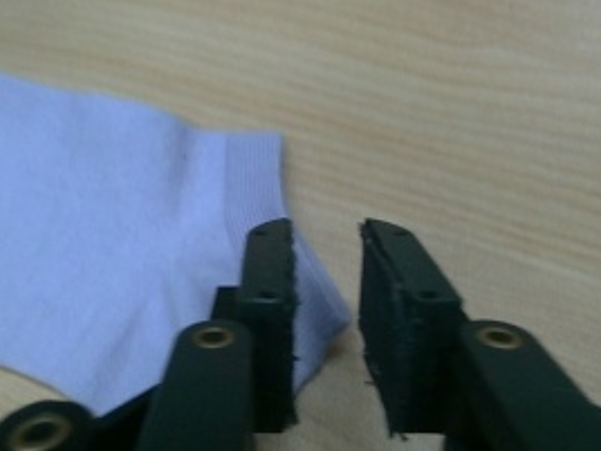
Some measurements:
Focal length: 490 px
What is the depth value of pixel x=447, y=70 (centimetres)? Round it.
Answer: 17 cm.
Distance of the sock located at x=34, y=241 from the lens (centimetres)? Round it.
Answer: 14 cm.
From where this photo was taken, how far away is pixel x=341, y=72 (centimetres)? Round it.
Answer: 17 cm.
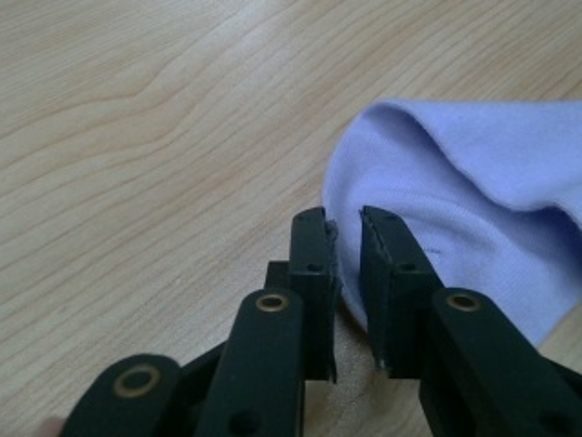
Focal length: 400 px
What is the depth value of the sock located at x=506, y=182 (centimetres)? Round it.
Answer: 10 cm.
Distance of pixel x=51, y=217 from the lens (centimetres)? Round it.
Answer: 13 cm.
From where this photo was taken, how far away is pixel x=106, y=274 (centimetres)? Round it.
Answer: 12 cm.
